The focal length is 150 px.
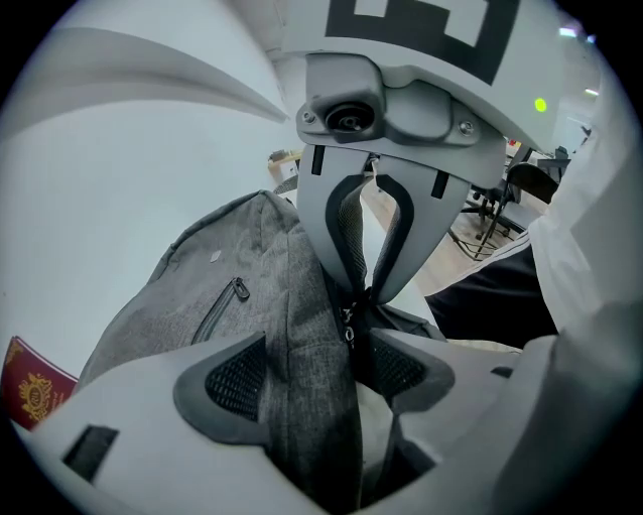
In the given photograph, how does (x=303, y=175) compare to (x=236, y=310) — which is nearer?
(x=303, y=175)

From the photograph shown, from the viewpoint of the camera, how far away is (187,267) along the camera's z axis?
215 mm

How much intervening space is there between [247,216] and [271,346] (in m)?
0.190

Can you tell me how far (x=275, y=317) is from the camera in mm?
108

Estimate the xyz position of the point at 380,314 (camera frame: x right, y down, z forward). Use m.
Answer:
(0.049, 0.048, 0.117)

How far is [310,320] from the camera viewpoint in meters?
0.099

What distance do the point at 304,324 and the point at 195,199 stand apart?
74.5 centimetres

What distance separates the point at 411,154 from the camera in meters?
0.066

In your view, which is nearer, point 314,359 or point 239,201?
point 314,359

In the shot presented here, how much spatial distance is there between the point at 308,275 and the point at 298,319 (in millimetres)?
35

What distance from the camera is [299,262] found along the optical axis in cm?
13.1

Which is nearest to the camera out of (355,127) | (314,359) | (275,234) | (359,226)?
(355,127)

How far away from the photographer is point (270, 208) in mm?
191

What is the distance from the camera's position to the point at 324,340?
0.090 m

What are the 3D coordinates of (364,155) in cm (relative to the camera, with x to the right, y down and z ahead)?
(2.5, -6.0, 7.9)

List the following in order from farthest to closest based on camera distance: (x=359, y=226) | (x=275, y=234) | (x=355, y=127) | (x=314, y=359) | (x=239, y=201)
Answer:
1. (x=239, y=201)
2. (x=275, y=234)
3. (x=359, y=226)
4. (x=314, y=359)
5. (x=355, y=127)

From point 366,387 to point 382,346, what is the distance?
5.4 centimetres

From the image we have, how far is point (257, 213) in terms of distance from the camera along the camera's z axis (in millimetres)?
201

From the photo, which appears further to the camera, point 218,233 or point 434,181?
point 218,233

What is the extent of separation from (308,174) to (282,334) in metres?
0.111

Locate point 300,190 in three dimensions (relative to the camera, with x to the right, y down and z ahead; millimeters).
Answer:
(-15, -48, 103)

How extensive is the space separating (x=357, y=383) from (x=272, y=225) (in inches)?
6.97

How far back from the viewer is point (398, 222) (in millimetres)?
94
